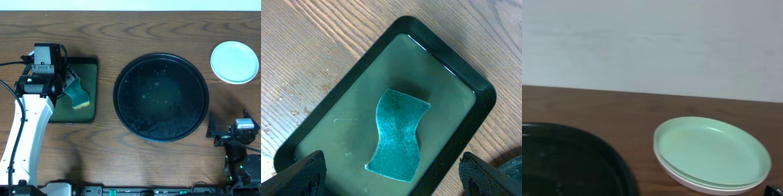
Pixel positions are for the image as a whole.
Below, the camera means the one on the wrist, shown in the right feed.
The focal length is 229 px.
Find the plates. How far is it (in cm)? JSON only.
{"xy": [711, 149], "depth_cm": 40.0}
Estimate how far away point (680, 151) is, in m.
0.39
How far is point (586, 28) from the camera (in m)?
0.53
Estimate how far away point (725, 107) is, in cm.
56.4
